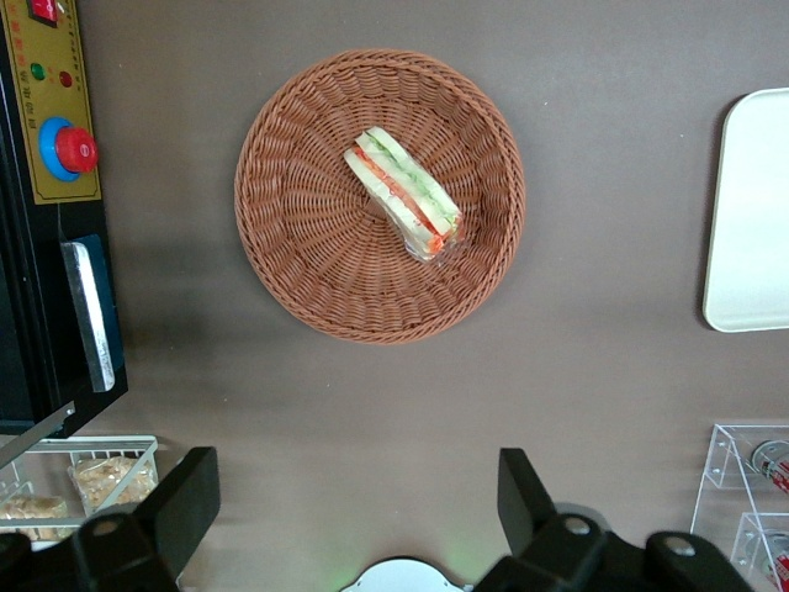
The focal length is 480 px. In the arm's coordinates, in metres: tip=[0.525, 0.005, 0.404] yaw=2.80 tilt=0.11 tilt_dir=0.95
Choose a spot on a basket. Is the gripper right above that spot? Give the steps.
Basket: at (322, 247)
Where the gripper would land: (395, 255)
Error right in the picture ≈ -0.082 m
Error up in the picture ≈ 0.009 m
Picture right, in the arm's axes = (cos(yaw), sin(yaw)) = (cos(2.80), sin(2.80)) = (-0.942, 0.335)
Picture up, in the arm's axes = (-sin(yaw), cos(yaw)) = (-0.335, -0.942)
Move = error right * picture right + error up * picture up = -0.082 * (-0.942, 0.335) + 0.009 * (-0.335, -0.942) = (0.074, -0.036) m
New position = tip + move = (0.525, 0.005) + (0.074, -0.036) = (0.599, -0.031) m
Distance to move = sqrt(0.074^2 + (-0.036)^2) = 0.082 m
Lined up (within 0.02 m)? 0.082 >= 0.02, so no
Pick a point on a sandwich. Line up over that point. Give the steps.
Sandwich: at (412, 197)
Where the gripper would land: (395, 255)
Error right in the picture ≈ 0.018 m
Error up in the picture ≈ 0.068 m
Picture right, in the arm's axes = (cos(yaw), sin(yaw)) = (cos(2.80), sin(2.80)) = (-0.942, 0.335)
Picture up, in the arm's axes = (-sin(yaw), cos(yaw)) = (-0.335, -0.942)
Move = error right * picture right + error up * picture up = 0.018 * (-0.942, 0.335) + 0.068 * (-0.335, -0.942) = (-0.040, -0.058) m
New position = tip + move = (0.525, 0.005) + (-0.040, -0.058) = (0.485, -0.053) m
Distance to move = sqrt((-0.040)^2 + (-0.058)^2) = 0.070 m
Lined up already (within 0.02 m)? 0.070 >= 0.02, so no
